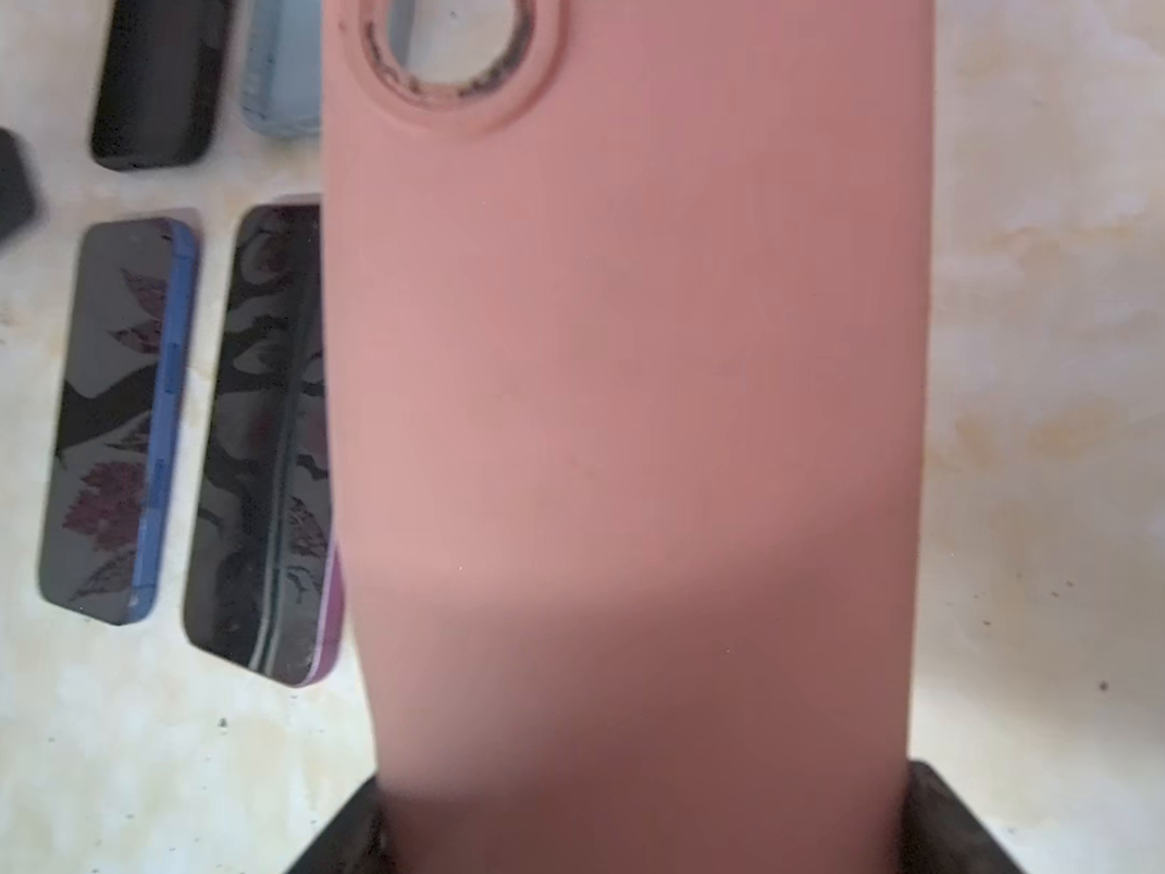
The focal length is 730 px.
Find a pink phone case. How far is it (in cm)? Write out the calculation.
Position in the image: (629, 232)
Endpoints: (331, 420), (922, 420)
Span in the image = 922 - 331 = 591 px
Real span ≈ 6.2 cm
Depth = focal length · real span / span in the image = 730 · 6.2 / 591 = 7.7 cm
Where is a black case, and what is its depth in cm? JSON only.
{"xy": [164, 54], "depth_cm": 31.0}
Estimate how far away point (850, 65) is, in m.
0.072
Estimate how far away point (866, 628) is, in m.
0.080
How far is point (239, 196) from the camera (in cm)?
28.3
